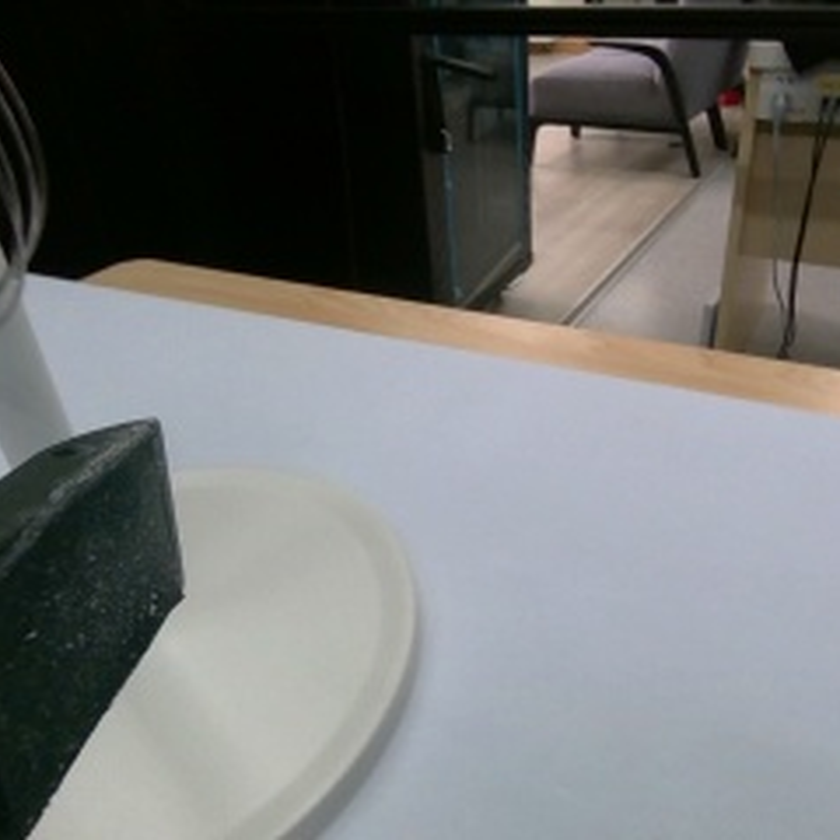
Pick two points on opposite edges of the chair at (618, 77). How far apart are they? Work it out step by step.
True span ~ 72.7 cm
Opposite edges: (558, 60), (716, 107)
Span in the image = sqrt((716 - 558)**2 + (107 - 60)**2) = 165 px
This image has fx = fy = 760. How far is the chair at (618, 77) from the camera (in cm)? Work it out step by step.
Distance from the camera = focal length * true span / span in the image = 760 * 72.7 / 165 = 334.9 cm
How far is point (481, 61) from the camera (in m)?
1.712
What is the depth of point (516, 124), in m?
2.002
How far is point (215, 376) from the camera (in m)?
0.466
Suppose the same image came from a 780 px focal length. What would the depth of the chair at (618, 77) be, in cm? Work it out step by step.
Distance from the camera = focal length * true span / span in the image = 780 * 72.7 / 165 = 343.7 cm
